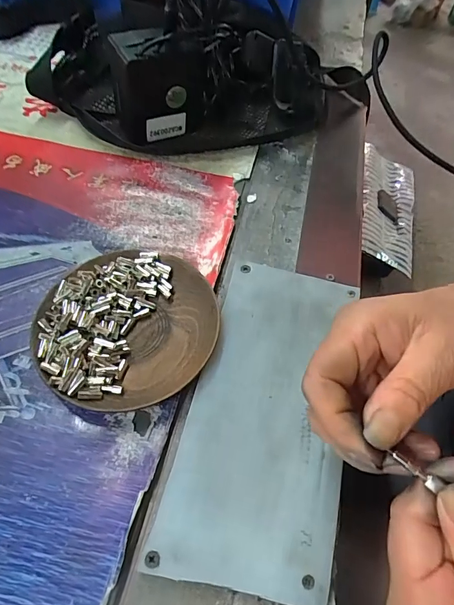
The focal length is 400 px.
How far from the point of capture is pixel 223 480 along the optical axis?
222 mm

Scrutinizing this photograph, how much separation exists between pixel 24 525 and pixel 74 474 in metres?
0.032

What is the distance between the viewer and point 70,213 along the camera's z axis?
1.086ft

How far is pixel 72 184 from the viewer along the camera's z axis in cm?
35.1

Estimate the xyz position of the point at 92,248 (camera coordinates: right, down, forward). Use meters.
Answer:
(-0.104, -0.042, 0.313)

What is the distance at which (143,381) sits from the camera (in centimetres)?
25.1

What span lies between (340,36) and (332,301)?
0.428 meters

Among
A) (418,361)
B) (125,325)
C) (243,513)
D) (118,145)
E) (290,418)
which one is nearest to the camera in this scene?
(418,361)

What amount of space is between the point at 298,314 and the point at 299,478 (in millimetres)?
108

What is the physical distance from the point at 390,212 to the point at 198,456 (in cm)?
108.7

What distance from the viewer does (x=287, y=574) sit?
20.0 cm

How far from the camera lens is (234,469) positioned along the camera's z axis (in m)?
0.225

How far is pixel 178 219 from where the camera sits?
1.091 feet

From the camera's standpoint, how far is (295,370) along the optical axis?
259 millimetres

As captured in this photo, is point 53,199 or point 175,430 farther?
point 53,199

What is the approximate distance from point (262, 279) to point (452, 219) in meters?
1.176

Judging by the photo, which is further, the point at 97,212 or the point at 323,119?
the point at 323,119

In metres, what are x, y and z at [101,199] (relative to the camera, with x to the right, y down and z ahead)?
(-0.107, -0.088, 0.342)

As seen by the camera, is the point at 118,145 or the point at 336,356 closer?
the point at 336,356

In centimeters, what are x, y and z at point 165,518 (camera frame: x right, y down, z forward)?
(-3.2, 11.3, 21.2)

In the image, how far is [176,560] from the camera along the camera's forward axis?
0.202 metres

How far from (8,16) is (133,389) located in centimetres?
47.1

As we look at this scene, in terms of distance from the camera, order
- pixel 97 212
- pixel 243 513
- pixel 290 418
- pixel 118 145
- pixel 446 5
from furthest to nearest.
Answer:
1. pixel 446 5
2. pixel 118 145
3. pixel 97 212
4. pixel 290 418
5. pixel 243 513
